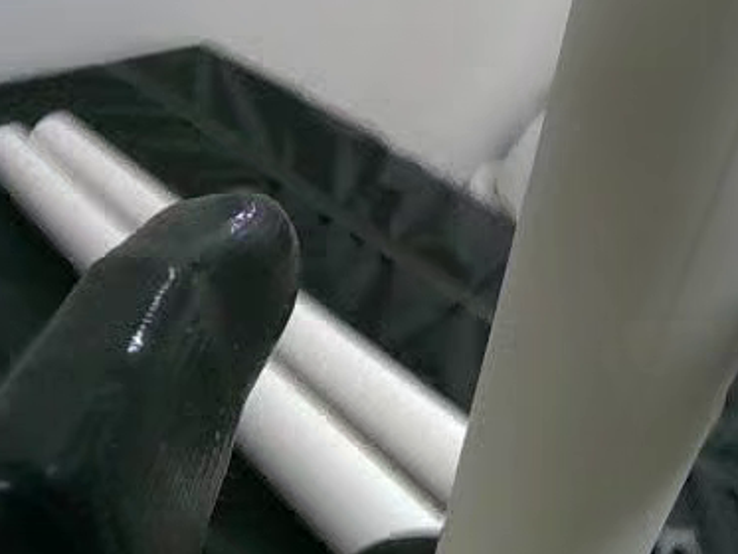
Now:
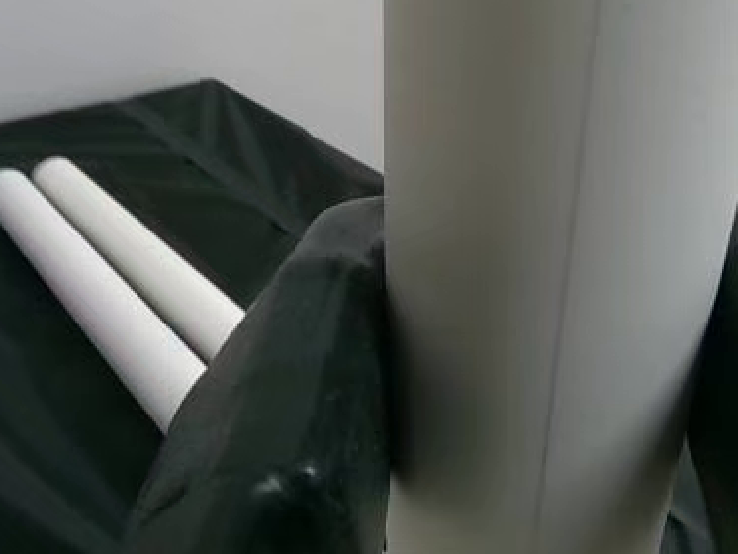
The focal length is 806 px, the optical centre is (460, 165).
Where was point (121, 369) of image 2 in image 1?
hidden
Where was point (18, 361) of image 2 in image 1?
[26, 309]
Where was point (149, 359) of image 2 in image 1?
hidden
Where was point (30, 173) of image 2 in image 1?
[25, 131]
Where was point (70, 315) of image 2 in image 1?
[75, 266]
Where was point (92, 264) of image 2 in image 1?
[95, 214]
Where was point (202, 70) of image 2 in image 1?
[193, 32]
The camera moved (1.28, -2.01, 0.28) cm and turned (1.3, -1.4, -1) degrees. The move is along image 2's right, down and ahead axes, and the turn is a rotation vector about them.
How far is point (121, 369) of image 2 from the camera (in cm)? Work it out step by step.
Same point in image 1: hidden, so can't triangulate
Estimated depth ≈ 39.1 cm
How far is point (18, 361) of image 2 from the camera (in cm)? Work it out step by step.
Same point in image 1: (26, 309)
Lens distortion: small
With the camera's turn undone = (26, 309) rotated by (-1.3, 1.4, 1) degrees = (47, 319)
Parallax in y = 319 − 361 = -42 px
Pixels from centre = 319 − 165 = 154 px
Depth = (focal length × move down − pixels from centre × move ahead) / parallax = (806 × (-2.01) − 154 × 0.28) / (-42) = (-1620.06 − 43.12) / (-42) = -1663.18 / (-42) = 39.6 cm
